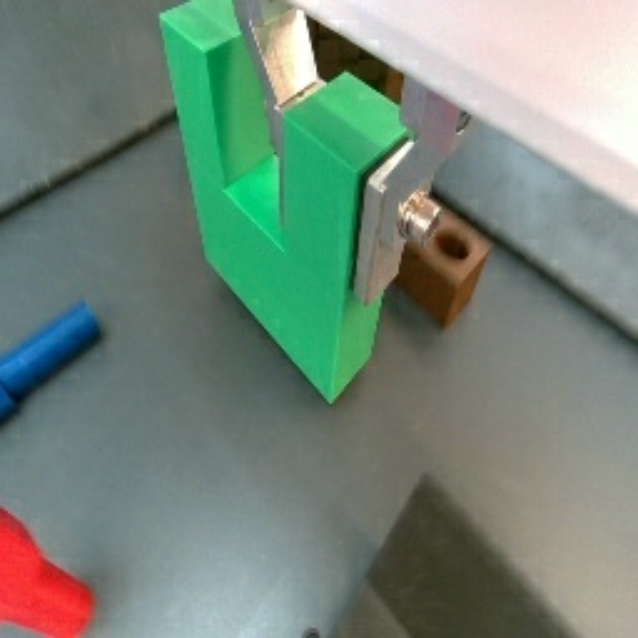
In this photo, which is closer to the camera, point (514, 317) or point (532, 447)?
point (532, 447)

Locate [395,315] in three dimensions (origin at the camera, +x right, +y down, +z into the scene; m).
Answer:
(0.048, -0.003, 0.224)

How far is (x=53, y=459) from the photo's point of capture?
0.178 m

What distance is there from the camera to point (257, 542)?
0.537 ft

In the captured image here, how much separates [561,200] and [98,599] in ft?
0.921

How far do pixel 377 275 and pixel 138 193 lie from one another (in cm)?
20.2

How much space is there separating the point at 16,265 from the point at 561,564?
1.022ft

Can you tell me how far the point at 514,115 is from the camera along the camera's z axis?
0.218 ft

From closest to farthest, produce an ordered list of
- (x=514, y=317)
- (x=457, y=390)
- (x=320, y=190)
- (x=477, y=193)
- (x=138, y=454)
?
(x=320, y=190) < (x=138, y=454) < (x=457, y=390) < (x=514, y=317) < (x=477, y=193)

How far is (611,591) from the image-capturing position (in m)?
0.158

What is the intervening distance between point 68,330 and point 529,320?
250mm

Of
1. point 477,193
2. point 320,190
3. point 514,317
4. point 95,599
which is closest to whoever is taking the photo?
point 320,190

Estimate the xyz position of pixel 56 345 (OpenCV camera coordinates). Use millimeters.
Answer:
(-127, 9, 192)

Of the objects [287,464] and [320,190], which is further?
[287,464]

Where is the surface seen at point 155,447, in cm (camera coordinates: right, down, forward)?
(-7.3, 4.4, 18.3)

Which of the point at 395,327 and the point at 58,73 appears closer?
the point at 395,327

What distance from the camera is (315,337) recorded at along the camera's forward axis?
0.175 meters

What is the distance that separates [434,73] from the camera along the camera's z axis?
73mm

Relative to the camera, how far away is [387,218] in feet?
0.396

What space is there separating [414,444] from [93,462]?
0.150m

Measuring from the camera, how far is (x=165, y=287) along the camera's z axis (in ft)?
0.752

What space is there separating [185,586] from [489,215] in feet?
0.751

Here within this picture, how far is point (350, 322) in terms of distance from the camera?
0.163 m
